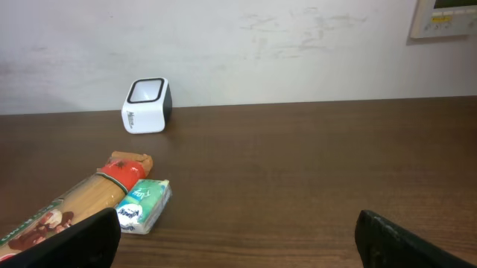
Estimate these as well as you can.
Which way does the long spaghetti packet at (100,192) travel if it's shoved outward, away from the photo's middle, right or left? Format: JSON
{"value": "left"}
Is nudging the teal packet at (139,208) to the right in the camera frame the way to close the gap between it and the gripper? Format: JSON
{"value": "yes"}
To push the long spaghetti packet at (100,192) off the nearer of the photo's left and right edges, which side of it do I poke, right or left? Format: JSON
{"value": "right"}
